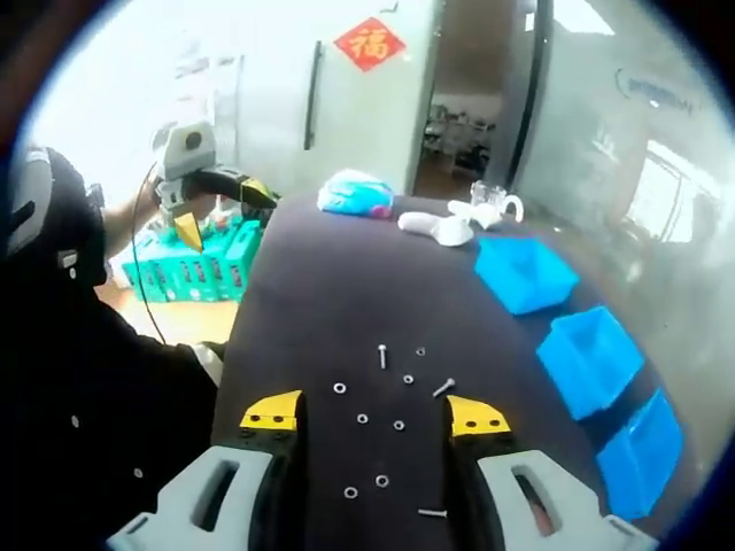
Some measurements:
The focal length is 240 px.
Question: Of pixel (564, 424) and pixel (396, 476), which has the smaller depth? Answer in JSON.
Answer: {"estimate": "pixel (396, 476)"}

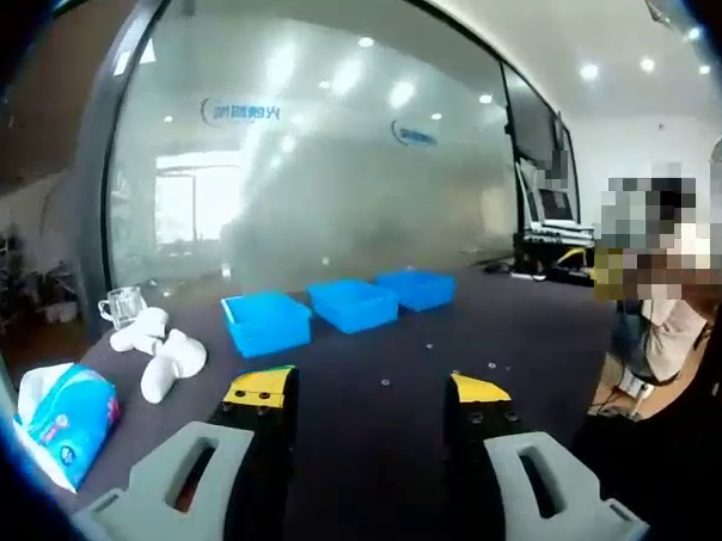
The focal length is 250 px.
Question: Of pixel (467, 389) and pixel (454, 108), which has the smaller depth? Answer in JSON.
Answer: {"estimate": "pixel (467, 389)"}

